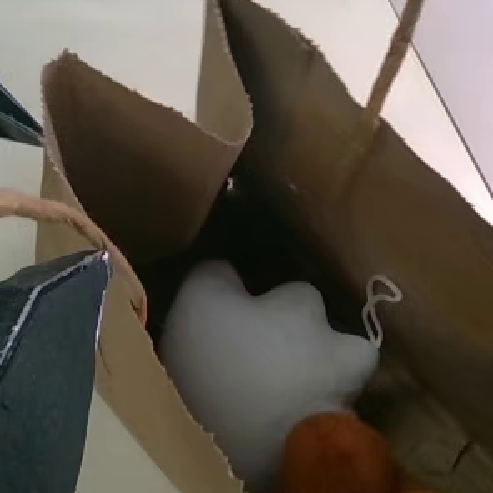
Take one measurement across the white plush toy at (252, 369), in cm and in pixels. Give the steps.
True size ≈ 5.9 cm
Edges: (174, 306), (307, 414)
Apparent size = √((307 − 174)² + (414 − 306)²) = 171 px
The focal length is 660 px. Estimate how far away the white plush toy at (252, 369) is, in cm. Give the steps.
Depth = focal length × true size / apparent size = 660 × 5.9 / 171 = 22.8 cm
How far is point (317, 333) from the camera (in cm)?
23.3
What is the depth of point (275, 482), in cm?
21.4
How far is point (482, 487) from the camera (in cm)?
23.2
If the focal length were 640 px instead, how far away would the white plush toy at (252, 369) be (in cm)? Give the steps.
Depth = focal length × true size / apparent size = 640 × 5.9 / 171 = 22.1 cm
